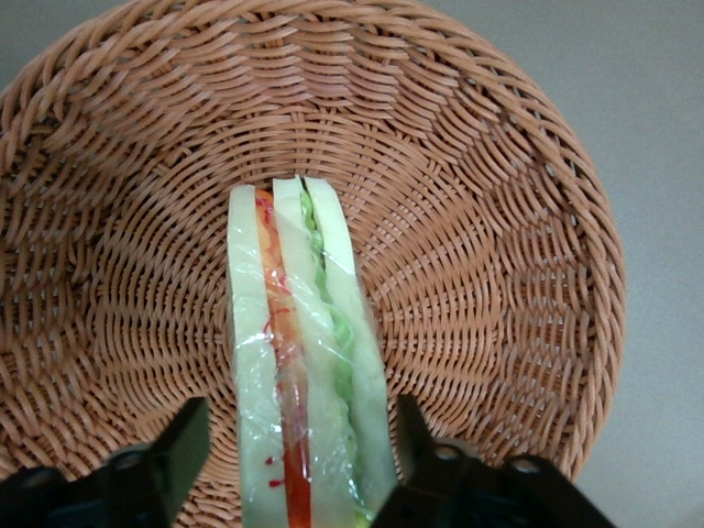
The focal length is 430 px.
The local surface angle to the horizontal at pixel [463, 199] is 2°.
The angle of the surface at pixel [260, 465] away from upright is 68°.
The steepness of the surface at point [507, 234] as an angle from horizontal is 56°.
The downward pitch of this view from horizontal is 79°.
